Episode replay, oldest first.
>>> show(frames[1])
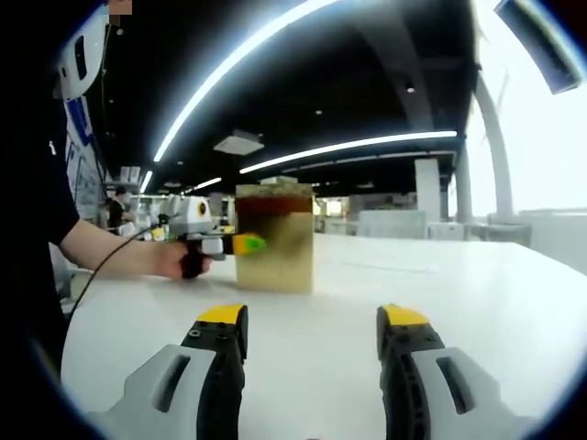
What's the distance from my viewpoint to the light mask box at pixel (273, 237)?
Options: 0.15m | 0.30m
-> 0.30m
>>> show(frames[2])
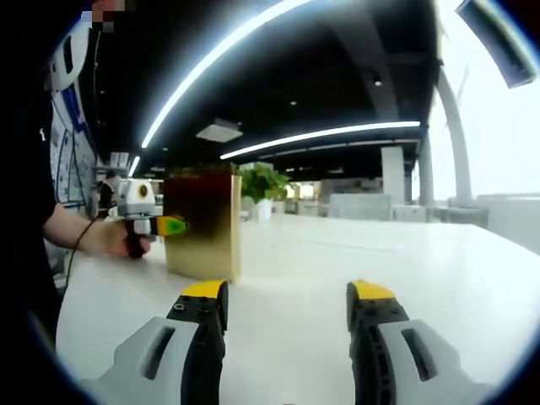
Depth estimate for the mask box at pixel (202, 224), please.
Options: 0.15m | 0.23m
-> 0.23m
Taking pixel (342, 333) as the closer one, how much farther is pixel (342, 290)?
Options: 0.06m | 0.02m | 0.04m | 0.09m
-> 0.09m
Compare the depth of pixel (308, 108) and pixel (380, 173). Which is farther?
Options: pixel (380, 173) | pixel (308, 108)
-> pixel (380, 173)
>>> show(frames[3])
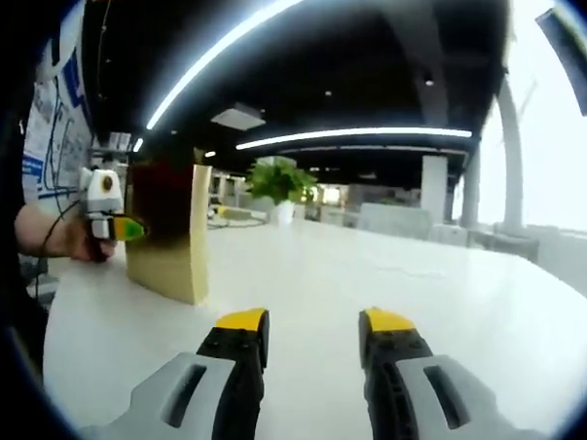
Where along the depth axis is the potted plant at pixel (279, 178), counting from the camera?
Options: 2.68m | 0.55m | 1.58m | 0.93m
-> 0.93m
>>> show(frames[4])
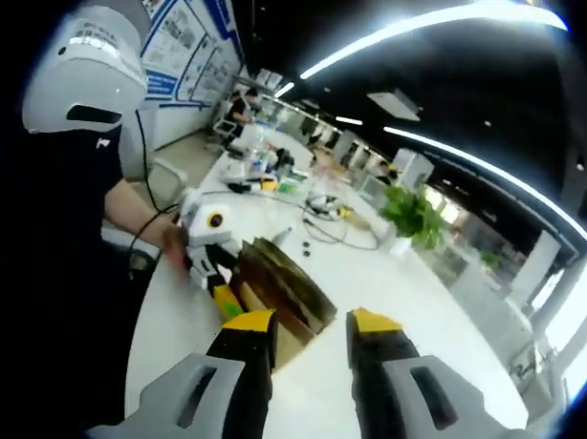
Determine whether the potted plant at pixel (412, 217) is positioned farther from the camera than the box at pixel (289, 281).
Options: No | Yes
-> Yes
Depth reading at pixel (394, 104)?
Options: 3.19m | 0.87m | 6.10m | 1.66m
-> 3.19m
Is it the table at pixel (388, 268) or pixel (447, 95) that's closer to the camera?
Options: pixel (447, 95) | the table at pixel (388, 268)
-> the table at pixel (388, 268)
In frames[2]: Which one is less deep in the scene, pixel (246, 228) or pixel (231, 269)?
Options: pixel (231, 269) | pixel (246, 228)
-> pixel (231, 269)
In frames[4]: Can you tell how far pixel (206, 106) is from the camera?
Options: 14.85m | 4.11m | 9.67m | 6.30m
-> 4.11m
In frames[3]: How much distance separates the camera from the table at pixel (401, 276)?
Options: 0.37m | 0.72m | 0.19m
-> 0.37m
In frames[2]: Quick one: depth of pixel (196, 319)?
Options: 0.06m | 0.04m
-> 0.06m
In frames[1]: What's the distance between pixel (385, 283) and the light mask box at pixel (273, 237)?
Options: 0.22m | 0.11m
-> 0.22m
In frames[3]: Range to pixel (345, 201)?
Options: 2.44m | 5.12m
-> 5.12m
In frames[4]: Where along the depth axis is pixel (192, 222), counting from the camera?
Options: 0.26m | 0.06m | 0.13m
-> 0.26m
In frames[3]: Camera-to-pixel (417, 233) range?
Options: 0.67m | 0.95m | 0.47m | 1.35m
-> 0.95m
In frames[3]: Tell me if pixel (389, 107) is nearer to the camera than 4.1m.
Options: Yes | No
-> Yes
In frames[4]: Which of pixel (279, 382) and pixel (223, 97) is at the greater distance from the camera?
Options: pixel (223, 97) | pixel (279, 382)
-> pixel (223, 97)
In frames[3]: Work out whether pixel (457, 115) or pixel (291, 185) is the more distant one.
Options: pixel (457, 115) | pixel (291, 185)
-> pixel (457, 115)
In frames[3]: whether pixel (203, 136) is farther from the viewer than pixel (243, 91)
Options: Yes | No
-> Yes
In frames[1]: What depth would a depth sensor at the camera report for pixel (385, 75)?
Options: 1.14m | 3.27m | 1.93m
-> 1.93m
